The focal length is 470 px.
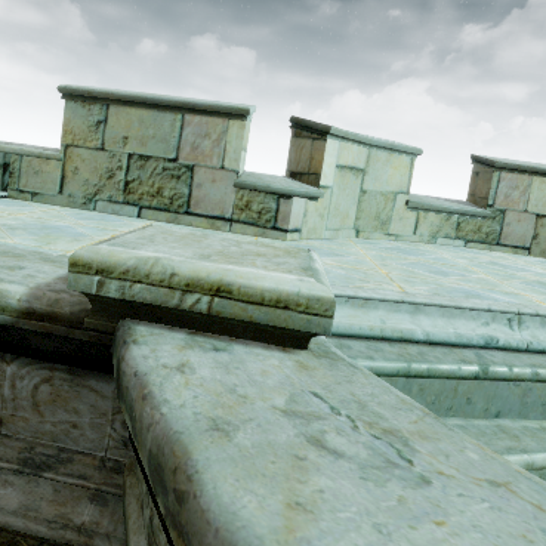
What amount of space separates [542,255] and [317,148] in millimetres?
4563

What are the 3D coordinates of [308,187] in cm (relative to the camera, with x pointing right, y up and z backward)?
(42, 109, -582)

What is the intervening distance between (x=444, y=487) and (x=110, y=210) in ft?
16.9

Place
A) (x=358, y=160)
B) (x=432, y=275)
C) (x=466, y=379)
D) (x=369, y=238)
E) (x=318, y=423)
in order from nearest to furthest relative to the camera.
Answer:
(x=318, y=423) → (x=466, y=379) → (x=432, y=275) → (x=358, y=160) → (x=369, y=238)

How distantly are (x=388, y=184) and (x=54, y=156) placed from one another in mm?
4668

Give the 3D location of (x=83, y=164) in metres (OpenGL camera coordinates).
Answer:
(-2.32, 1.33, -5.45)

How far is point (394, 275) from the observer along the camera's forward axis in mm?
4422

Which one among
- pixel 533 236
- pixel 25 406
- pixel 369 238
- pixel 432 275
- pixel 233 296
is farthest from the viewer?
pixel 533 236

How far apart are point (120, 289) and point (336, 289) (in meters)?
1.63

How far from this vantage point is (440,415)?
2909mm

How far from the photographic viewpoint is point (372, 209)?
7.01 m

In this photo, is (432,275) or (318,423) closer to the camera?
(318,423)

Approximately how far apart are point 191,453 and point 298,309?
722 mm

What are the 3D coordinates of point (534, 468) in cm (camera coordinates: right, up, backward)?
(130, -95, -270)

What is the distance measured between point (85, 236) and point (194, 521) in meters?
3.45

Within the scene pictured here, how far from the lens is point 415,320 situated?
124 inches

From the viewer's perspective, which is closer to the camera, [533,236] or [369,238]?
[369,238]

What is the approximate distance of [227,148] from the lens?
5.36 metres

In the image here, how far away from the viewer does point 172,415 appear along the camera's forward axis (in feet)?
3.95

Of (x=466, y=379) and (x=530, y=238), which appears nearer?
(x=466, y=379)

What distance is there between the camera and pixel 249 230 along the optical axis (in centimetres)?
555

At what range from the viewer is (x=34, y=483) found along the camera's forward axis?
2058 millimetres

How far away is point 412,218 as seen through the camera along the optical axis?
7548mm
